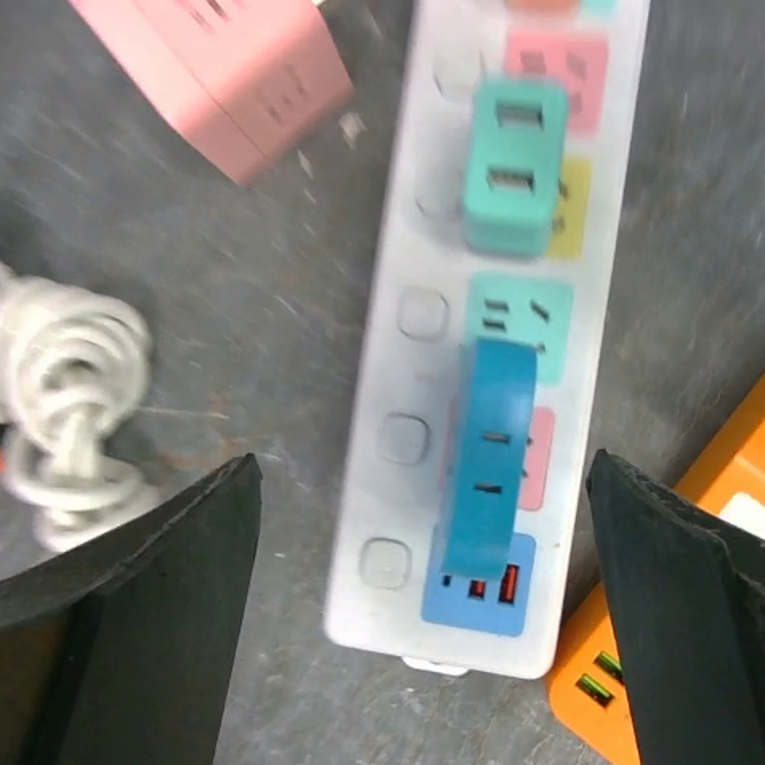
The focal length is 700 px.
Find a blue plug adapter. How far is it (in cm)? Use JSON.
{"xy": [488, 437], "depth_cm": 17.6}
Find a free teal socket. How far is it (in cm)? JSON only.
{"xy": [522, 111], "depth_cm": 19.0}
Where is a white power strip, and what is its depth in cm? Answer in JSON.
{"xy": [488, 632], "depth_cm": 22.9}
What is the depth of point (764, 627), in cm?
7.2
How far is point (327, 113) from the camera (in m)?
0.27
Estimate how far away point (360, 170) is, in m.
0.27
